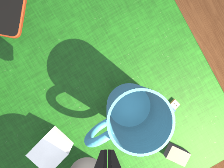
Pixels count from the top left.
estimated depth of the block at pixel 50,149: 24.1 cm
nearer to lens (the mug at pixel 135,121 / the spot at pixel 195,33): the mug at pixel 135,121
depth at the spot at pixel 155,155: 28.8 cm
the mug at pixel 135,121 to the block at pixel 50,149 dist: 12.8 cm
